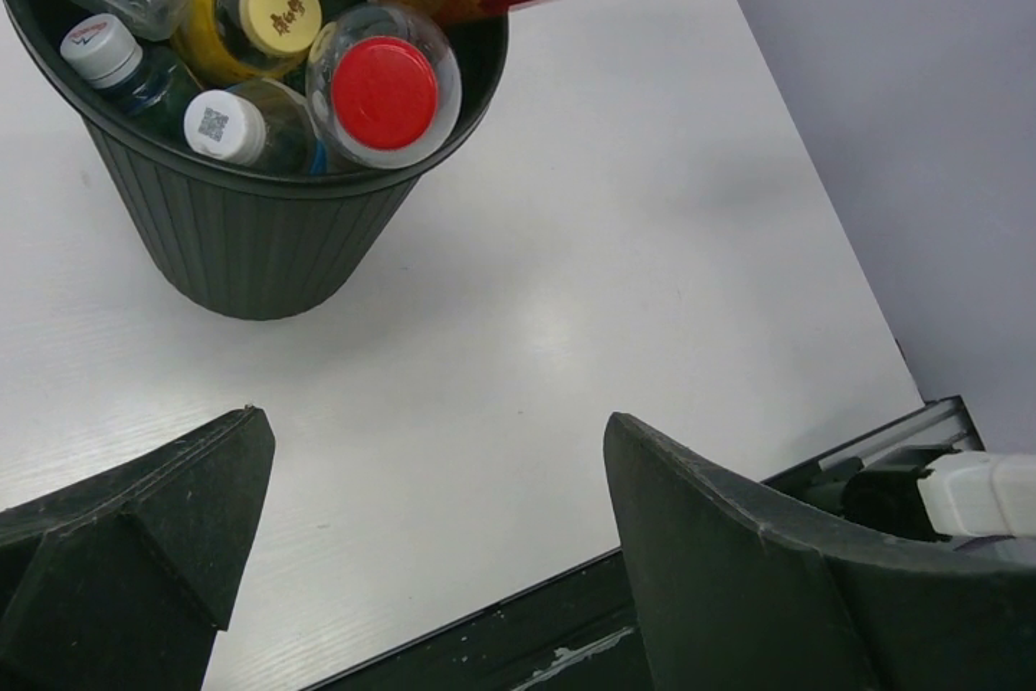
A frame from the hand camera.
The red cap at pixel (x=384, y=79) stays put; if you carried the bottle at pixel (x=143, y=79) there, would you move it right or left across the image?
right

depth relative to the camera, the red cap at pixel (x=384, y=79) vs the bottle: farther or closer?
closer

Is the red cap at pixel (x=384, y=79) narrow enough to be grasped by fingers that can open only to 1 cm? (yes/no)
no

